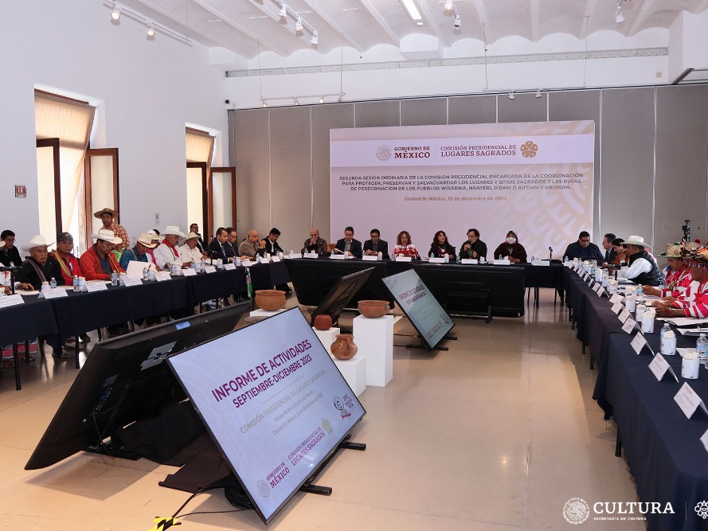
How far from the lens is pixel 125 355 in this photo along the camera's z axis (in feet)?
8.60

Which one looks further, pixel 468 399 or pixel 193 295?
pixel 193 295

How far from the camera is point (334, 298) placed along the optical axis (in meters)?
5.04

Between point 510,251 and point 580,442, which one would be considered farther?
point 510,251

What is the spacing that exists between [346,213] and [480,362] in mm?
6509

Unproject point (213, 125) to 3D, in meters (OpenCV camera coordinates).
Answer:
(-2.83, -2.81, 11.79)

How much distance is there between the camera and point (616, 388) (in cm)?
301

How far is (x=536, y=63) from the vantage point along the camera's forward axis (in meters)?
10.4

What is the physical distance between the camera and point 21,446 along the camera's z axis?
3.39 m

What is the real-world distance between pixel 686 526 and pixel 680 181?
9.96m

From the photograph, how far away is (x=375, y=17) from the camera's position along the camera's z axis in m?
9.12

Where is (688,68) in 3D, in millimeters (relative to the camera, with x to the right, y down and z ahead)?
(5144, -3037, 8935)

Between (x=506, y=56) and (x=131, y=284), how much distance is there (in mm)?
7920

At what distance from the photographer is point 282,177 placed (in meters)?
12.1

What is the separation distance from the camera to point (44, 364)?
5.24m

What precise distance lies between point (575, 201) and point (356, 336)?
7004 mm

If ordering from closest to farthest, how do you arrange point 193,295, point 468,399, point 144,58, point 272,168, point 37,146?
point 468,399 → point 193,295 → point 37,146 → point 144,58 → point 272,168

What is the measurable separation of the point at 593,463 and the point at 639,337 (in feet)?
2.32

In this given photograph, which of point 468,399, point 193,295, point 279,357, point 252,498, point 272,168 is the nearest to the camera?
point 252,498

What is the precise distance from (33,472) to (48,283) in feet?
9.15

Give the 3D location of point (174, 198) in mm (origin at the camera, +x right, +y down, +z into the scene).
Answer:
(-3178, -1187, 10437)

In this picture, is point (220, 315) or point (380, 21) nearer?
point (220, 315)

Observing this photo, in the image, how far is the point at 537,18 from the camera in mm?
9108
